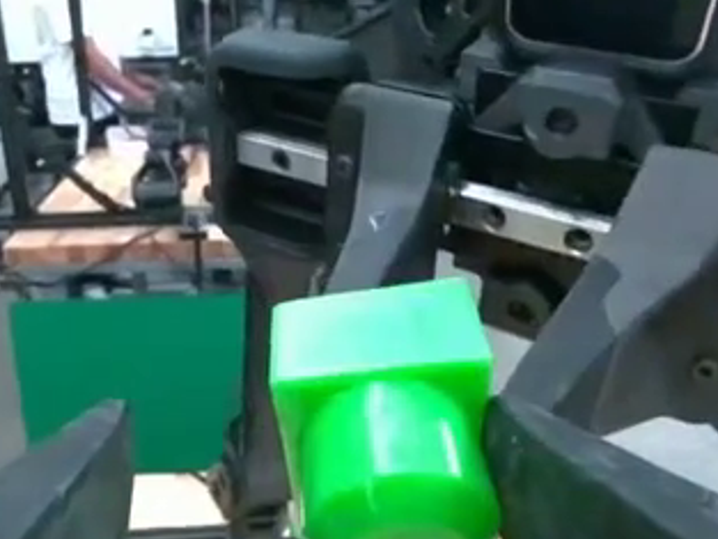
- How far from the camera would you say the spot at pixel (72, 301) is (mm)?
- I'd estimate 1588 mm.
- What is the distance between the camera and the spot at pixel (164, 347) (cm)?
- Its depth is about 165.3 cm.
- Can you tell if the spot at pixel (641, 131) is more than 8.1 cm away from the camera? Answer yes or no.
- yes
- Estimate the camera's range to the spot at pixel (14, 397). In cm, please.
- The depth is 256.5 cm.
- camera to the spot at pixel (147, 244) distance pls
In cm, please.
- Roughly 162.9 cm.
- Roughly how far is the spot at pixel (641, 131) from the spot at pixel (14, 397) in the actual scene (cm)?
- About 277.5 cm.
